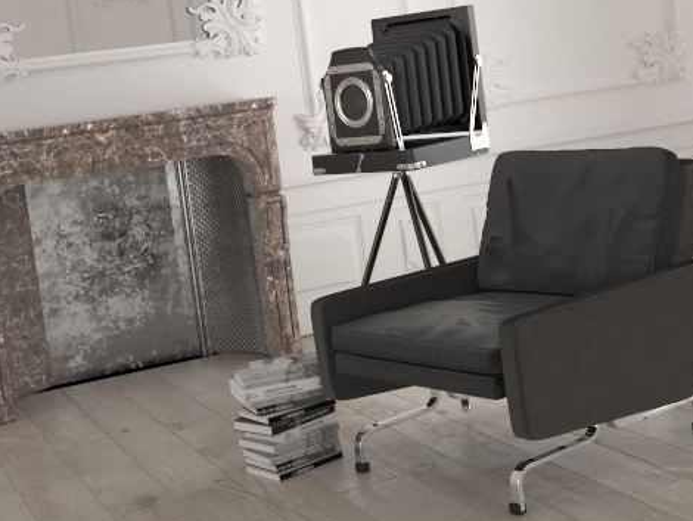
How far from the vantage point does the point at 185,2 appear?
6.31 m

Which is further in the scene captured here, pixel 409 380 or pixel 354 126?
pixel 354 126

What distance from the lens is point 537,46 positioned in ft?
23.3

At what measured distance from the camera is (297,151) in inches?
260

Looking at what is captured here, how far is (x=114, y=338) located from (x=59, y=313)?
30 centimetres

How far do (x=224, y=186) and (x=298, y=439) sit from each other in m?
2.16

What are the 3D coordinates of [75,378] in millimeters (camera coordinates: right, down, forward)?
(-1305, 563, 6391)

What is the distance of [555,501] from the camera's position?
12.9ft

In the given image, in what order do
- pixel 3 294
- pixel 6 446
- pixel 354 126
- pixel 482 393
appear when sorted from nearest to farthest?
1. pixel 482 393
2. pixel 354 126
3. pixel 6 446
4. pixel 3 294

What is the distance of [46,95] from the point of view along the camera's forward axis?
20.0 feet

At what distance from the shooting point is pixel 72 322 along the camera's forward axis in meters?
6.36

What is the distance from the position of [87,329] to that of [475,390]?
3.04m

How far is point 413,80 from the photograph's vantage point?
4938mm

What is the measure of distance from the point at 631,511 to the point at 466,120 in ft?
6.23

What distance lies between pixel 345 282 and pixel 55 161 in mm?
1765

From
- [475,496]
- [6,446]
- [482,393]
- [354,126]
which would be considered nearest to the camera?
[482,393]

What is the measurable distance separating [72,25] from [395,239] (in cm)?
199

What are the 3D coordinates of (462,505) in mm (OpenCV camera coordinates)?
(349, 732, 3988)

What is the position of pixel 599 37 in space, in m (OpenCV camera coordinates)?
(1.43, -1.26, 7.27)

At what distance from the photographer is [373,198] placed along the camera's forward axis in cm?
678

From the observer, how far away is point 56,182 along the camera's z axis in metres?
6.26

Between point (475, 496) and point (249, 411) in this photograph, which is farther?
point (249, 411)

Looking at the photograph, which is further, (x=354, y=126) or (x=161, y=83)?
(x=161, y=83)
